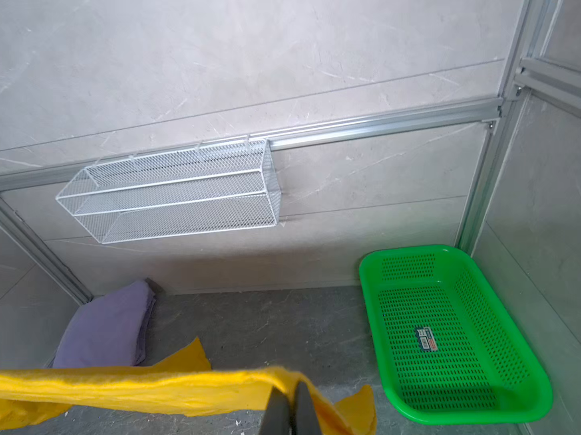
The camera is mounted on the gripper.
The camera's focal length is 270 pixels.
1. If a hand at the photo's centre retreats from the cloth at (105, 335), does it go right or left?
right
2. If I poke the green basket at (459, 366) on its right side, will it slide toward the centre of the photo?
yes
3. With col = int(2 * x / width), which index would the green basket at (459, 366) get, column 1 or column 0?
column 1
